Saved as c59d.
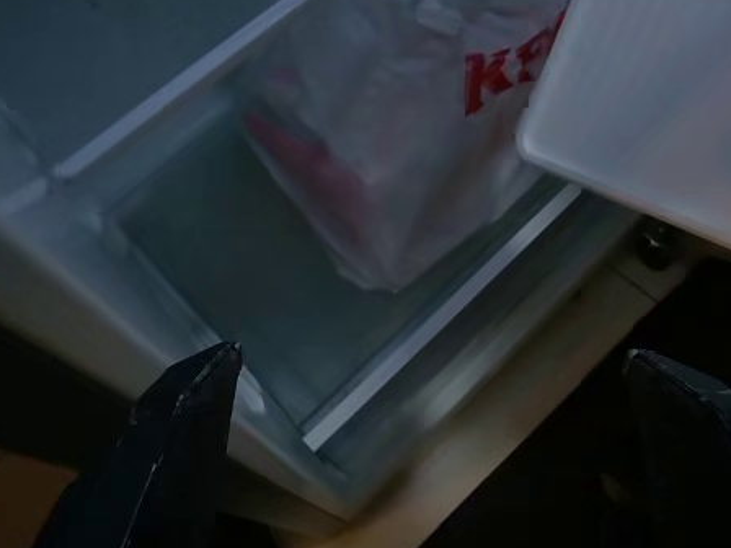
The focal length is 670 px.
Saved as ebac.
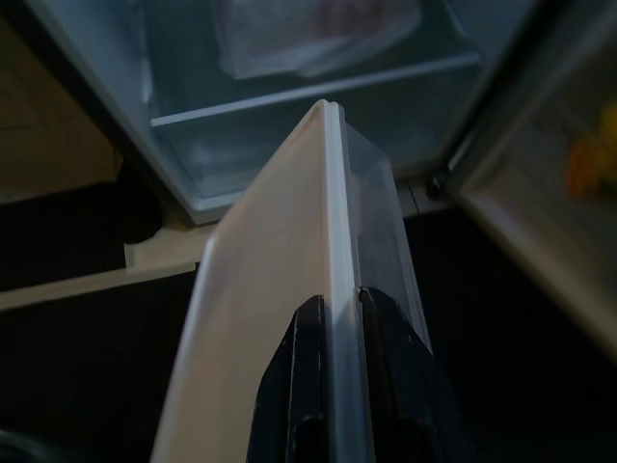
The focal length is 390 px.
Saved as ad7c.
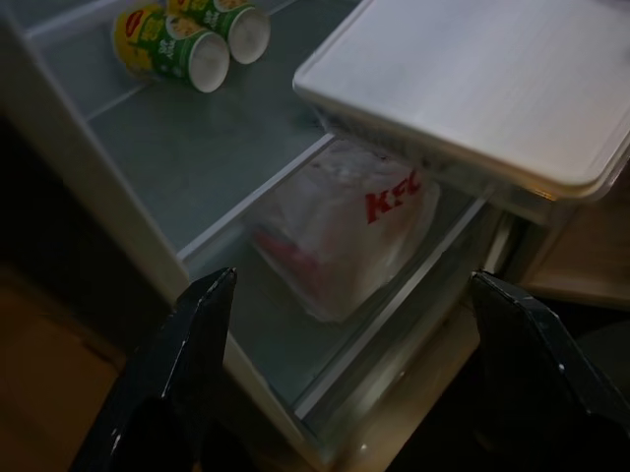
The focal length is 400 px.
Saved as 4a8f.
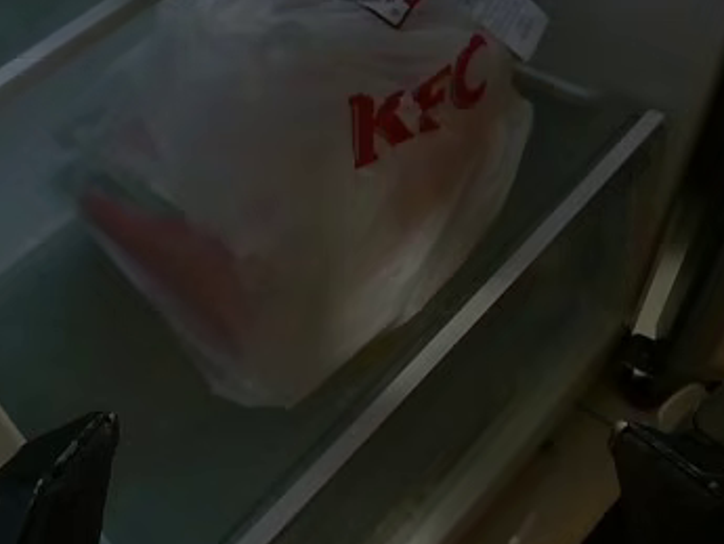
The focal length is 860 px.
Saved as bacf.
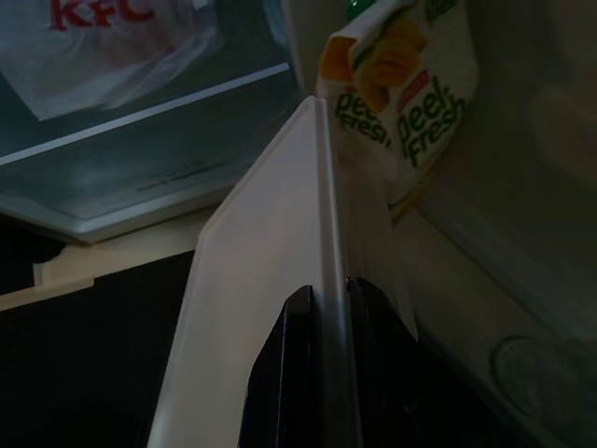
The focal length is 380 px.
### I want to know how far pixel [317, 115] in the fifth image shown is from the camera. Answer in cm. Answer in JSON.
{"result_cm": 18.4}

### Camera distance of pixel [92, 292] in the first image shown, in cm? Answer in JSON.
{"result_cm": 17.4}

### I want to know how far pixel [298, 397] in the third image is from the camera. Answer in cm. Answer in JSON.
{"result_cm": 46.4}

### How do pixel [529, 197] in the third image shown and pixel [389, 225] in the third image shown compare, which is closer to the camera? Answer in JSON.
{"result": "pixel [529, 197] in the third image shown"}

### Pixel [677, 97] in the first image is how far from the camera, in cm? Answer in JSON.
{"result_cm": 25.2}

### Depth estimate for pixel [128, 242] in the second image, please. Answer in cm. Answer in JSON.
{"result_cm": 70.7}

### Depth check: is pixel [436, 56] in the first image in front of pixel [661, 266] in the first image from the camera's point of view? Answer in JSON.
{"result": true}

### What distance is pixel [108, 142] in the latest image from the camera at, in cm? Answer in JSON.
{"result_cm": 47.1}

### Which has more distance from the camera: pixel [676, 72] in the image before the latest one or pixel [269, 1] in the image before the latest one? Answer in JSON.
{"result": "pixel [676, 72] in the image before the latest one"}

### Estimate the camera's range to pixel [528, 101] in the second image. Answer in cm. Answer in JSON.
{"result_cm": 44.1}

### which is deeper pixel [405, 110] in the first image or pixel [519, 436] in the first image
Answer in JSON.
{"result": "pixel [519, 436] in the first image"}

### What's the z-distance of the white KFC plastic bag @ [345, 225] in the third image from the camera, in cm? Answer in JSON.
{"result_cm": 46.6}

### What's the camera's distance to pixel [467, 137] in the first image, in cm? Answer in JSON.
{"result_cm": 42.3}

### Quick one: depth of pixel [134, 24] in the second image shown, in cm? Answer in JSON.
{"result_cm": 50.9}

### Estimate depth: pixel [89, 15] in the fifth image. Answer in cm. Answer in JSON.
{"result_cm": 37.9}

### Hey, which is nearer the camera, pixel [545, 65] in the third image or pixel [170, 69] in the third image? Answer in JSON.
{"result": "pixel [545, 65] in the third image"}

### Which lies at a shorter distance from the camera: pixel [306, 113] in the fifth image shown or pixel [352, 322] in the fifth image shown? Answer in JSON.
{"result": "pixel [352, 322] in the fifth image shown"}

